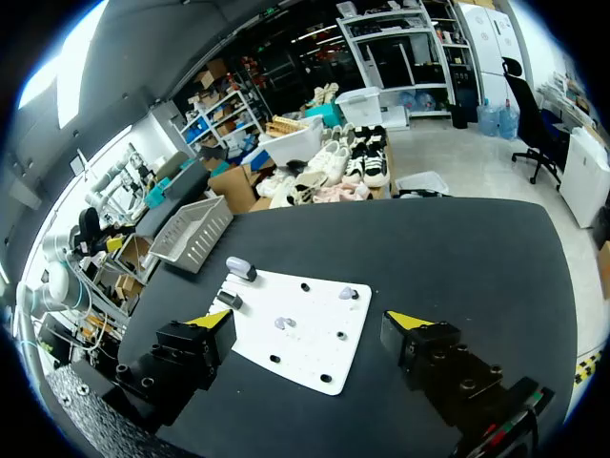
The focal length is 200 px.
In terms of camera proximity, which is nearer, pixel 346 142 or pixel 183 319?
pixel 183 319

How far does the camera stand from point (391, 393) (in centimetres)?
16.9

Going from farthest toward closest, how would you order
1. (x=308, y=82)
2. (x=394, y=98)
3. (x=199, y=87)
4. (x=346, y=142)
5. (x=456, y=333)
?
(x=199, y=87)
(x=308, y=82)
(x=394, y=98)
(x=346, y=142)
(x=456, y=333)

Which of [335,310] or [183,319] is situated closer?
[335,310]

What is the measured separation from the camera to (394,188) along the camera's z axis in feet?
4.168

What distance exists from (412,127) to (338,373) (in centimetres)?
294.9

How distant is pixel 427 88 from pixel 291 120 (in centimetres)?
223.4

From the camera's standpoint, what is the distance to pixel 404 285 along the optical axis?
0.837ft

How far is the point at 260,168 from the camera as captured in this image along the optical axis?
2.067 m

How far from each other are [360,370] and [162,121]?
218.37 inches

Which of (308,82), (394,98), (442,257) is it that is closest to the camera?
(442,257)

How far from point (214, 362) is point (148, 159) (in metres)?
5.071

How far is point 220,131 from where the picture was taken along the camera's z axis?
3.359 metres

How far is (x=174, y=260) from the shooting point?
429mm

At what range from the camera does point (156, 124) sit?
313.6cm

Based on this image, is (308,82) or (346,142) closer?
(346,142)

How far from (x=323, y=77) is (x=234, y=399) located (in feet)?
12.340

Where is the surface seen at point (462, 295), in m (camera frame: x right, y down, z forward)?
(0.206, 0.075, 0.204)

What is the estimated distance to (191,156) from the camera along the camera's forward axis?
4.034m

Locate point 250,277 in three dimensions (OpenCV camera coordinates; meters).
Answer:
(-0.107, 0.068, 0.349)

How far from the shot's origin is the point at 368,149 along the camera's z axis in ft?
2.858

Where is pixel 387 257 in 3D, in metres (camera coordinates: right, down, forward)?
(0.122, 0.028, 0.298)

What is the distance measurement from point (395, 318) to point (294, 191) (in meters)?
0.810
